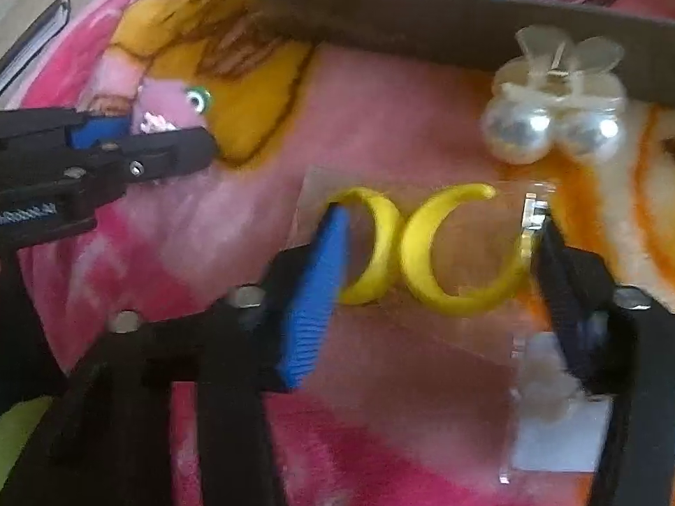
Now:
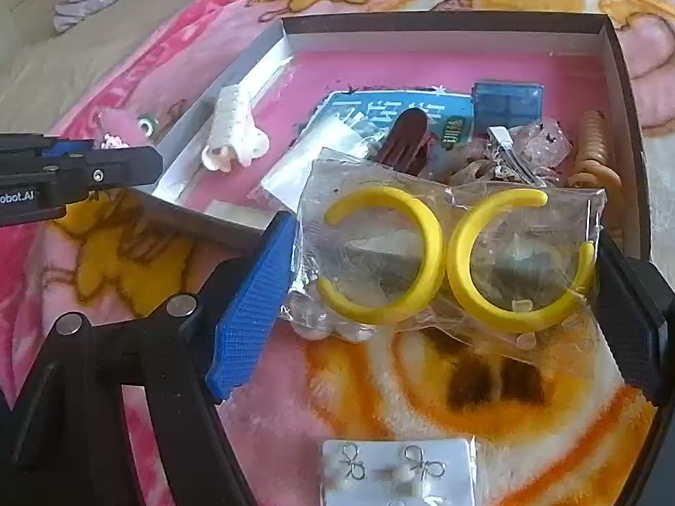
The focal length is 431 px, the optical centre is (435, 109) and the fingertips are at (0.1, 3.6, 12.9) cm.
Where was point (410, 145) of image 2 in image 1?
out of view
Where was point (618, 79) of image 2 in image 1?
out of view
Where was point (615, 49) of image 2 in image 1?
out of view
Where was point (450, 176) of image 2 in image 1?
out of view
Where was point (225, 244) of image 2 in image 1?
[362, 41]
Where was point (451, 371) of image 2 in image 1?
out of view
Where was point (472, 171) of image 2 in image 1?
out of view
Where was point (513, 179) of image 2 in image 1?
out of view
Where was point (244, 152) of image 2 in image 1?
out of view
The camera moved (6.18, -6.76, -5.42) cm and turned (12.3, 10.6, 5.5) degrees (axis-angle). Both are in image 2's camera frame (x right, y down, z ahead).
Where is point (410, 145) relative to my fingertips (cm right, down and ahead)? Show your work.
In image 1: out of view, so can't triangulate
Depth ≈ 25.5 cm
Right of the camera = (x − centre x) × depth / focal length = (410 − 435) × 25.5 / 431 = -1.5 cm
Down from the camera = (y − centre y) × depth / focal length = (145 − 109) × 25.5 / 431 = 2.1 cm
Offset = (right, down, depth) − fingertips = (-1.5, 2.1, 25.5) − (0.1, 3.6, 12.9) = (-1.6, -1.5, 12.6) cm
Between the fingers? no
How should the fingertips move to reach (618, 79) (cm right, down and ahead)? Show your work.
In image 1: out of view, so can't triangulate
Depth ≈ 27.0 cm
Right of the camera ≈ 12.3 cm
Down from the camera ≈ -2.0 cm
Offset = (right, down, depth) − fingertips = (12.3, -2.0, 27.0) − (0.1, 3.6, 12.9) = (12.2, -5.6, 14.1) cm
Between the fingers? no
